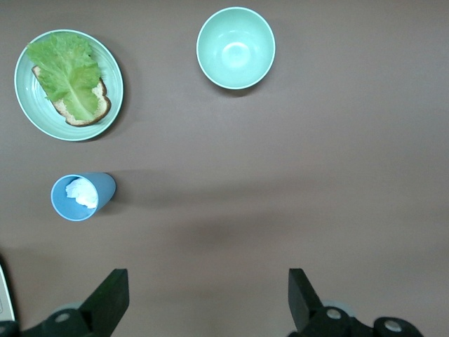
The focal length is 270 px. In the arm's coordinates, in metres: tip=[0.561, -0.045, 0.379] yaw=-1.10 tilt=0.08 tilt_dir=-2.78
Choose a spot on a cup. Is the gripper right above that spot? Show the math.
Cup: pixel (66, 206)
Spot straight below the gripper: (223, 169)
Gap right in the image ≈ -0.273 m
Gap up in the image ≈ -0.045 m
Image right, in the arm's axes = (cos(yaw), sin(yaw)) = (cos(-1.10), sin(-1.10)) = (0.454, -0.891)
Image up, in the arm's axes = (-sin(yaw), cos(yaw)) = (0.891, 0.454)
Move = gap right × image right + gap up × image up = -0.273 × (0.454, -0.891) + (-0.045) × (0.891, 0.454) = (-0.164, 0.223) m
New position = tip + move = (0.561, -0.045) + (-0.164, 0.223) = (0.397, 0.178) m
Distance to move = √((-0.164)² + 0.223²) = 0.277 m
Lined up (within 0.02 m)? 0.277 ≥ 0.02, so no
